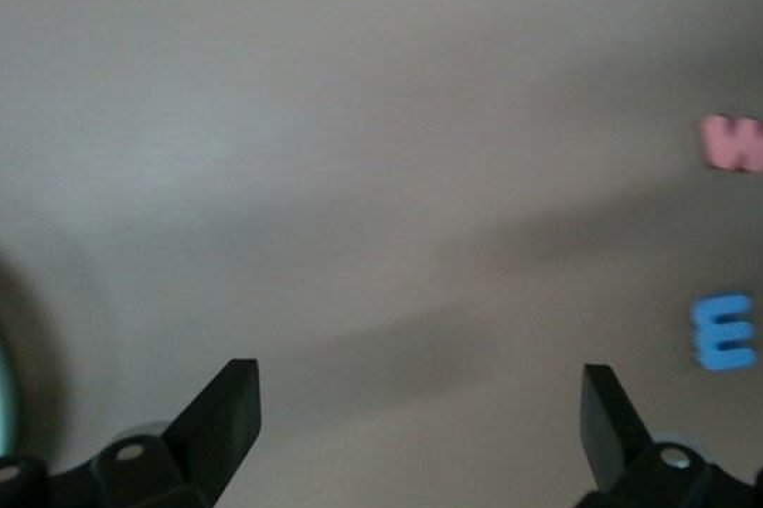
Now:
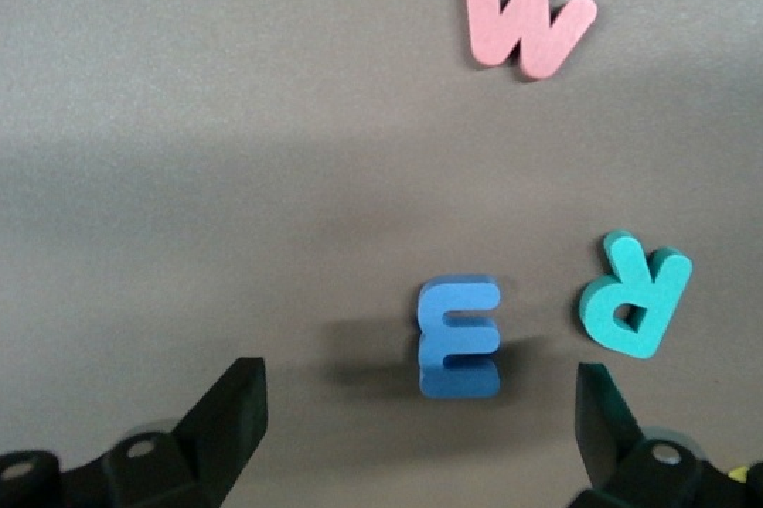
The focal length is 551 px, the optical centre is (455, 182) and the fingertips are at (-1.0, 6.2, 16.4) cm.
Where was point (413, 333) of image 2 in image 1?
[691, 332]
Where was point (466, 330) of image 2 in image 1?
[728, 325]
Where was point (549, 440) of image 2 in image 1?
out of view
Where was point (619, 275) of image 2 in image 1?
out of view
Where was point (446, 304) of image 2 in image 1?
[712, 311]
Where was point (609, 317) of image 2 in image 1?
out of view
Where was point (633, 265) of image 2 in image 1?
out of view
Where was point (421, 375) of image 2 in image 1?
[703, 356]
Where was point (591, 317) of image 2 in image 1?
out of view
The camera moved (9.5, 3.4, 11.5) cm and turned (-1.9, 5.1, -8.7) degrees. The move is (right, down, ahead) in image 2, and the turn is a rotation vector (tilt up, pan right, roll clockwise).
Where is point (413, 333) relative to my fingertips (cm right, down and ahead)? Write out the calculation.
Match in image 1: (691, 332)
Lens distortion: small
Without the rotation = (691, 332) rotated by (1.9, -5.1, 8.7) degrees = (611, 337)
Disparity in x = 611 - 413 = 198 px
Pixels from centre = 611 - 455 = 156 px
Depth = (focal length * move right - pixels from centre * move ahead) / disparity = (551 * 9.5 - 156 * 11.5) / 198 = (5234.5 - 1794) / 198 = 3440.5 / 198 = 17.4 cm
Right of the camera = (x - centre x) * depth / focal length = (413 - 455) * 17.4 / 551 = -1.3 cm
Down from the camera = (y - centre y) * depth / focal length = (333 - 182) * 17.4 / 551 = 4.8 cm
From the fingertips = (right, down, depth) - fingertips = (-1.3, 4.8, 17.4) - (-1.0, 6.2, 16.4) = (-0.3, -1.4, 1.0) cm
Would closing now pinch that exact spot? maybe
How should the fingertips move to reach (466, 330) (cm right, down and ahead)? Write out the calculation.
Match in image 1: (728, 325)
Lens distortion: small
Without the rotation = (728, 325) rotated by (1.9, -5.1, 8.7) degrees = (646, 335)
Disparity in x = 646 - 466 = 180 px
Pixels from centre = 646 - 455 = 191 px
Depth = (focal length * move right - pixels from centre * move ahead) / disparity = (551 * 9.5 - 191 * 11.5) / 180 = (5234.5 - 2196.5) / 180 = 3038 / 180 = 16.9 cm
Right of the camera = (x - centre x) * depth / focal length = (466 - 455) * 16.9 / 551 = 0.3 cm
Down from the camera = (y - centre y) * depth / focal length = (330 - 182) * 16.9 / 551 = 4.5 cm
From the fingertips = (right, down, depth) - fingertips = (0.3, 4.5, 16.9) - (-1.0, 6.2, 16.4) = (1.3, -1.7, 0.5) cm
Would closing now pinch that exact spot? maybe
